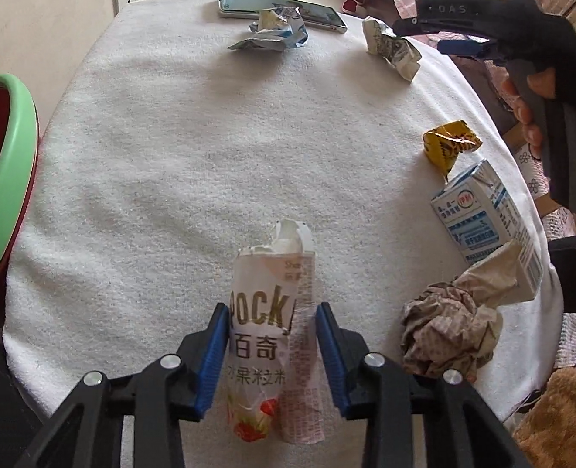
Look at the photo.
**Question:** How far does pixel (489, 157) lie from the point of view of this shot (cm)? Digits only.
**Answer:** 25.5

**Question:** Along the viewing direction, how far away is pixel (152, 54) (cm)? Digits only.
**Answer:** 18.1

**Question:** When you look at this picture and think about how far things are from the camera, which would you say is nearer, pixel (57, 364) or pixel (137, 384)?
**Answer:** pixel (137, 384)

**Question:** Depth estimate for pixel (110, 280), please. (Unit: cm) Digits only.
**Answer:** 12.0

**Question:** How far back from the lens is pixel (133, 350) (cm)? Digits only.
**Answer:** 11.2

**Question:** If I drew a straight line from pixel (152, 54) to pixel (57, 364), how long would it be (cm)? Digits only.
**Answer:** 25.4

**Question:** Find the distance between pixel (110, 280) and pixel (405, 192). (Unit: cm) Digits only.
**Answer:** 20.7

